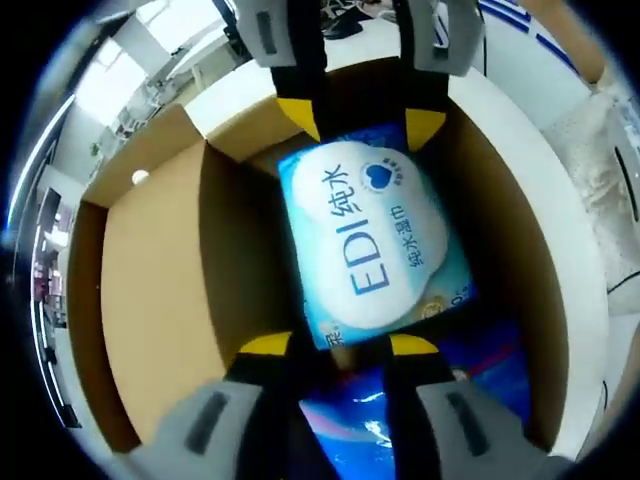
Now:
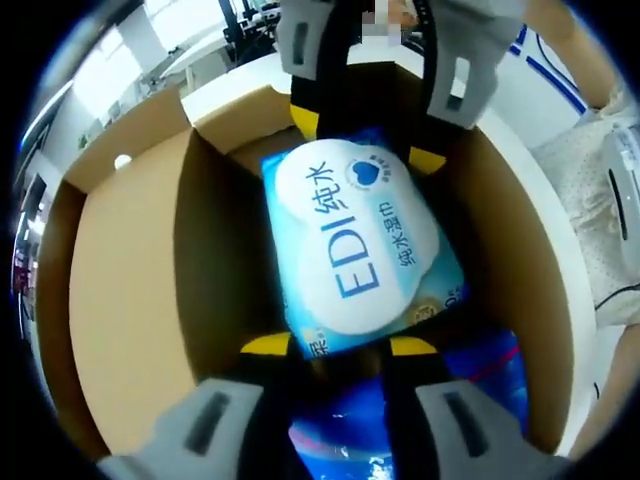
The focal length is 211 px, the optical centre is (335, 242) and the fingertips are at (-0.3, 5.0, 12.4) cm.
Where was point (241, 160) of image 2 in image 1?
[256, 165]
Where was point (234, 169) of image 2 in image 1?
[251, 173]
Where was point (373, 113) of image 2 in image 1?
[380, 111]
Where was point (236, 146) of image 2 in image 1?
[250, 154]
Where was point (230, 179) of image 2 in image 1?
[247, 183]
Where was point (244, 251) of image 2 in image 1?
[265, 249]
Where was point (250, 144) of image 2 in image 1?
[264, 151]
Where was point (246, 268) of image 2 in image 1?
[268, 264]
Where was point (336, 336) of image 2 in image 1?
[350, 329]
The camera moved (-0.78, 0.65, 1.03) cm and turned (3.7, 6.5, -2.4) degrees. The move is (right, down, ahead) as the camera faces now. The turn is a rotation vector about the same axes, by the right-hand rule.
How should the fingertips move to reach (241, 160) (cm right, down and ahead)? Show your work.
Same point in image 1: (256, 165)
Lens distortion: too large to triangulate
Estimated depth ~ 14.3 cm
Right of the camera ~ -7.3 cm
Down from the camera ~ -6.4 cm
Offset = (right, down, depth) - fingertips = (-7.3, -6.4, 14.3) - (-0.3, 5.0, 12.4) = (-7.0, -11.4, 1.9) cm
Between the fingers? no
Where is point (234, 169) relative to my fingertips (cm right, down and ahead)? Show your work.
Same point in image 1: (251, 173)
Lens distortion: too large to triangulate
Estimated depth ~ 14.8 cm
Right of the camera ~ -8.1 cm
Down from the camera ~ -5.9 cm
Offset = (right, down, depth) - fingertips = (-8.1, -5.9, 14.8) - (-0.3, 5.0, 12.4) = (-7.8, -10.9, 2.4) cm
Between the fingers? no
